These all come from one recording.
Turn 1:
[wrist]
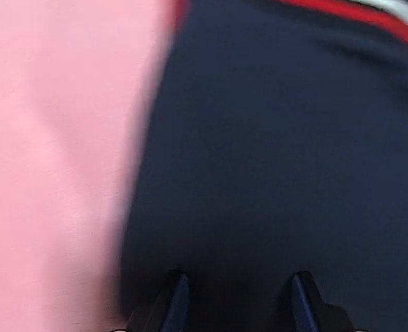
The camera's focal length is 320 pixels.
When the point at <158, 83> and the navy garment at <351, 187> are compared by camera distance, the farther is the point at <158, 83>.
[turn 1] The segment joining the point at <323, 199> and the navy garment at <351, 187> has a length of 1.4 centimetres.
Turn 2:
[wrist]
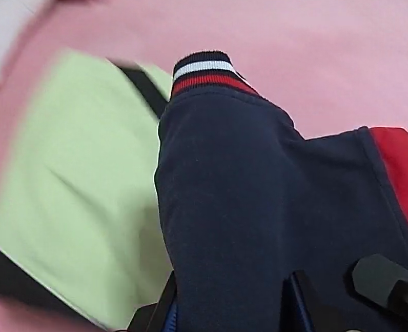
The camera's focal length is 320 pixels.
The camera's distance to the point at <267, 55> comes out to 59.3 centimetres.
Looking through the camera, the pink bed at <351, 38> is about 64.3 centimetres away.
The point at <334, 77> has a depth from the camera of 57.3 centimetres.
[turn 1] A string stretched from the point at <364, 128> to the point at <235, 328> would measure 10.7 centimetres.
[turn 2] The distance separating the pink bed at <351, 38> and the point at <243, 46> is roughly 27.3 centimetres.
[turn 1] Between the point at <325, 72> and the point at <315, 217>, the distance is 6.9 centimetres.
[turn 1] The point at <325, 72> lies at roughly 13.8 centimetres from the camera.
